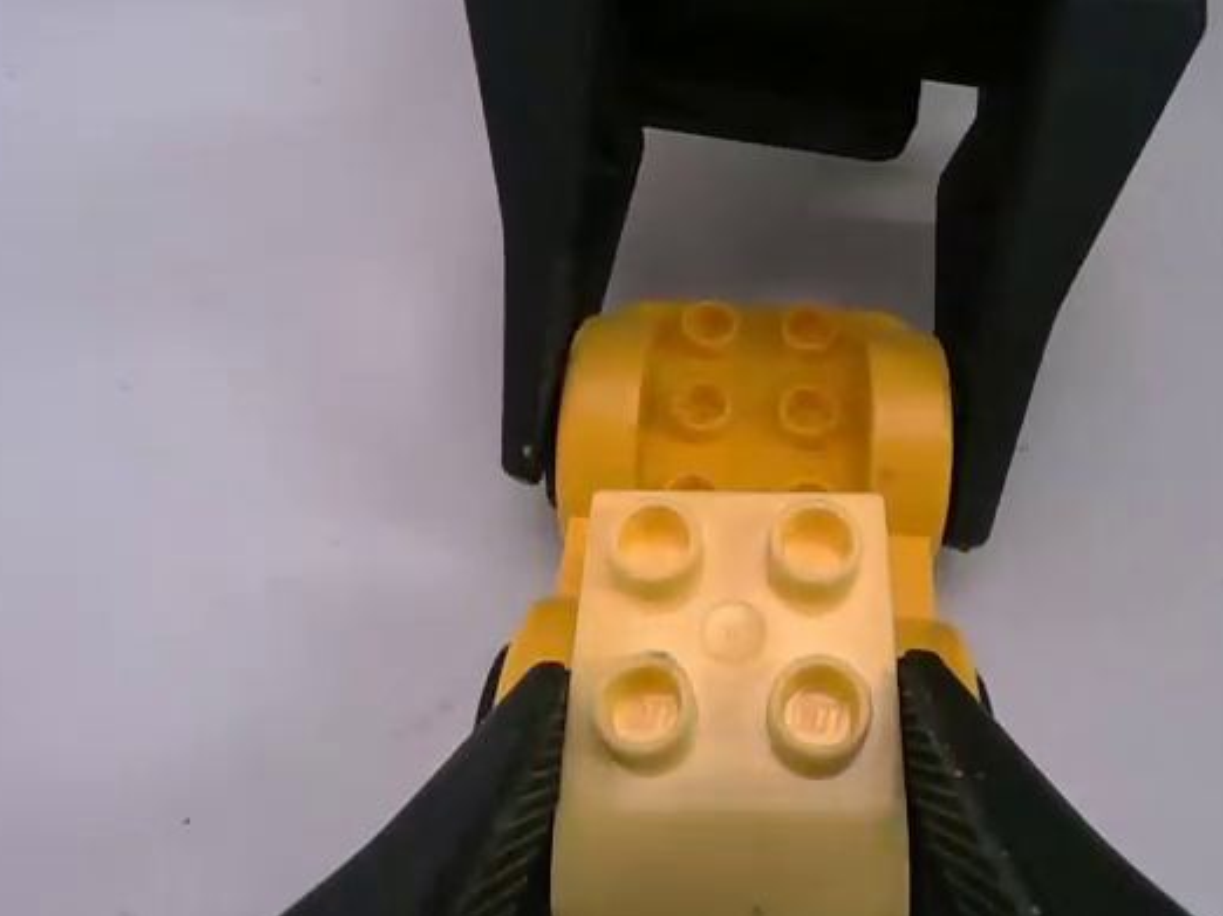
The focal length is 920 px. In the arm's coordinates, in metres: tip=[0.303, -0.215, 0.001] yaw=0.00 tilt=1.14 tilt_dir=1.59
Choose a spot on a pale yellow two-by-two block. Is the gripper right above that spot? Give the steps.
Pale yellow two-by-two block: pixel (732, 863)
Going straight down, the gripper lands at: (739, 708)
Gap right in the picture ≈ -0.001 m
Gap up in the picture ≈ -0.016 m
Picture right, in the arm's axes = (cos(yaw), sin(yaw)) = (cos(0.00), sin(0.00)) = (1.000, 0.000)
Picture up, in the arm's axes = (-sin(yaw), cos(yaw)) = (0.000, 1.000)
Move = gap right * picture right + gap up * picture up = -0.001 * (1.000, 0.000) + (-0.016) * (0.000, 1.000) = (-0.001, -0.016) m
New position = tip + move = (0.303, -0.215) + (-0.001, -0.016) = (0.302, -0.231) m
Distance to move = sqrt((-0.001)^2 + (-0.016)^2) = 0.016 m
Lined up (within 0.02 m)? 0.016 < 0.02, so yes
